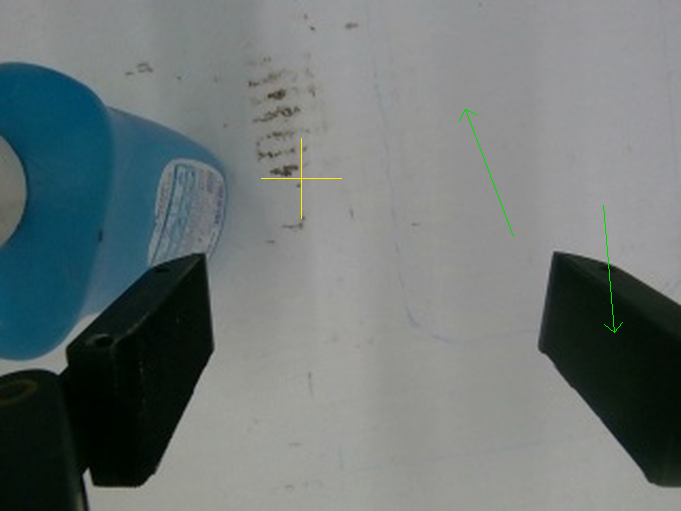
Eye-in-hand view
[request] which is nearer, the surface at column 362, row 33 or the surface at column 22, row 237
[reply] surface at column 22, row 237
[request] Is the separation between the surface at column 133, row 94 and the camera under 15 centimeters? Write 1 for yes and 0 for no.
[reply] 0
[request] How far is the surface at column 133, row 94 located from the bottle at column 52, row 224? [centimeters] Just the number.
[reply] 18.7
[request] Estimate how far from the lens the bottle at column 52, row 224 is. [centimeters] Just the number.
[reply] 11.3
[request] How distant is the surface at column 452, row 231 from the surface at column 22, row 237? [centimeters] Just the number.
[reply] 22.4
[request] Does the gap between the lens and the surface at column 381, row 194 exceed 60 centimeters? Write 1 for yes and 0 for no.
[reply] 0
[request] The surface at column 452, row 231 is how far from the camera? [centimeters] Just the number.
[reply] 28.1
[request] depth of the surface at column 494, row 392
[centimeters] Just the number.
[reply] 28.7
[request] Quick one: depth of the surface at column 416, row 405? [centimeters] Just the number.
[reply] 28.5
